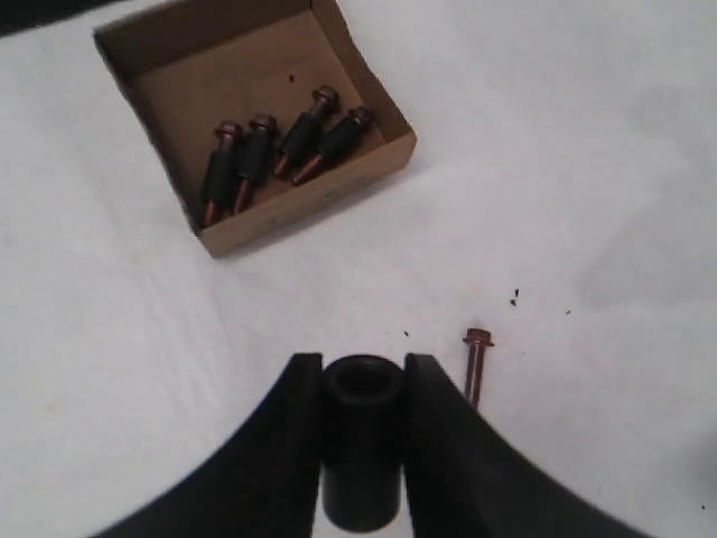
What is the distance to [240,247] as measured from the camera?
37.4 centimetres

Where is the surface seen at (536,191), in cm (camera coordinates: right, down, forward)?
(12.9, -4.0, 40.5)

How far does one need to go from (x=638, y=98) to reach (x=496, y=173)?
0.132m

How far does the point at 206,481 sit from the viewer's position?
71 millimetres

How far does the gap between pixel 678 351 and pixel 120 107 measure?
423mm

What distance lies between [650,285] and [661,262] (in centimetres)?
2.0

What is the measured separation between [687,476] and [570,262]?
0.520 ft

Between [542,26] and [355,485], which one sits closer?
[355,485]

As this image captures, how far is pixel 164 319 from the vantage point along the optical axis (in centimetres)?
35.9

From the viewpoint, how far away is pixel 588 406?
0.375 meters

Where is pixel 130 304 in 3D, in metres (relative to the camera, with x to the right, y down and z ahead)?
(-0.148, 0.038, 0.359)

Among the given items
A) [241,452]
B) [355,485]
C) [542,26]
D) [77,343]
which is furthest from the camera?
[542,26]

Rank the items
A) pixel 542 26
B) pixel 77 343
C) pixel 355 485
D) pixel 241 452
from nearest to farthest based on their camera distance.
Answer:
1. pixel 241 452
2. pixel 355 485
3. pixel 77 343
4. pixel 542 26

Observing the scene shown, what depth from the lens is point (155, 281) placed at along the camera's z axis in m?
0.363

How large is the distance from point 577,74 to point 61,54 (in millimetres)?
378

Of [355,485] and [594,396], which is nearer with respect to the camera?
[355,485]

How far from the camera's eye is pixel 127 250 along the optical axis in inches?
14.40

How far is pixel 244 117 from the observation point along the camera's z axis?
0.389m

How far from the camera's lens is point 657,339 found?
0.390 m

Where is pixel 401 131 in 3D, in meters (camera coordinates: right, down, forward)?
(0.027, -0.074, 0.359)

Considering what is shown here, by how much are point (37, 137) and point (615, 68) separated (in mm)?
424

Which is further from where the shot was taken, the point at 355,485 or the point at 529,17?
the point at 529,17

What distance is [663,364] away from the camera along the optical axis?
38.6 cm
